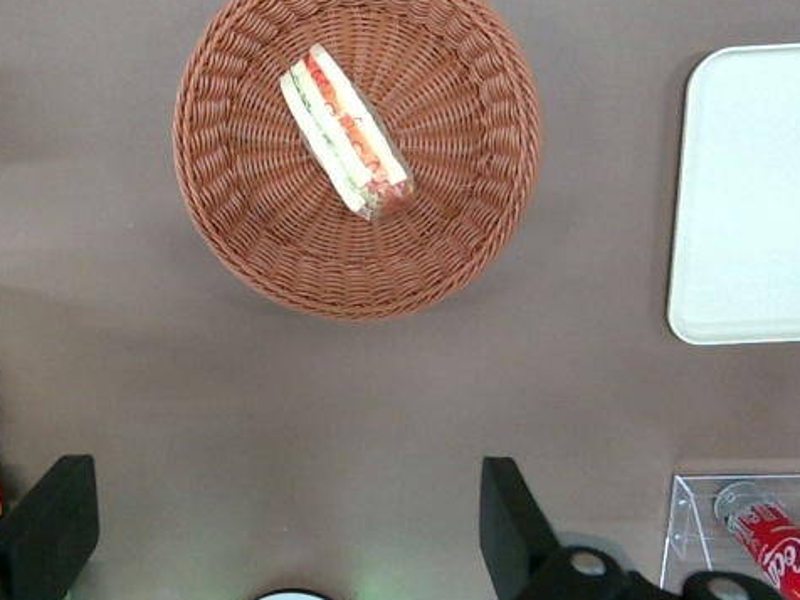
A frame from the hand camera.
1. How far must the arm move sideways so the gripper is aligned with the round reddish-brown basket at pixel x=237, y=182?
Left by 3.1 in
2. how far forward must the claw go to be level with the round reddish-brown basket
16.8 in
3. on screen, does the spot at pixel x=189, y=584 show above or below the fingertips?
Below
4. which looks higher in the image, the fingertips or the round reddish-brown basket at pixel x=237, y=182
The round reddish-brown basket at pixel x=237, y=182
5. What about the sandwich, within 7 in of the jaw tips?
Nope
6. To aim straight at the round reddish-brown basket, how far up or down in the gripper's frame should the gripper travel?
Up by 1.9 in
